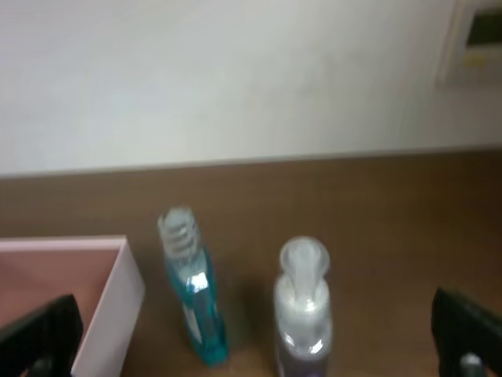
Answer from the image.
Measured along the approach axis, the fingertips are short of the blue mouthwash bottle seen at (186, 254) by 15.6cm.
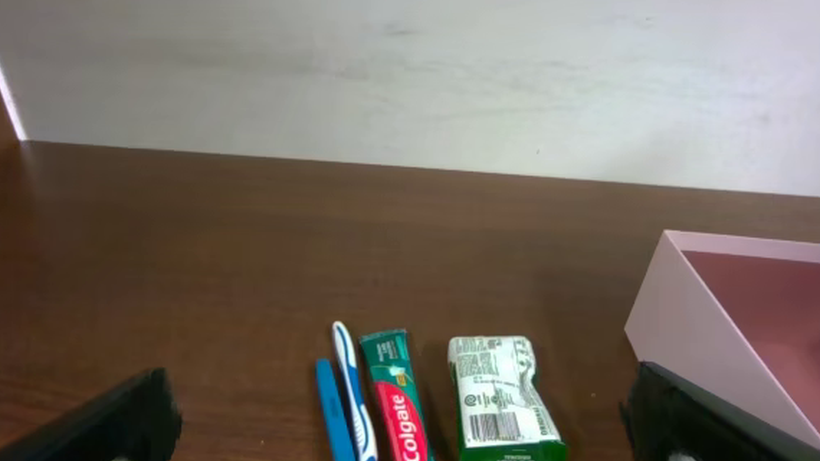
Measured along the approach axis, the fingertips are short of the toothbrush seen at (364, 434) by 11.3cm.
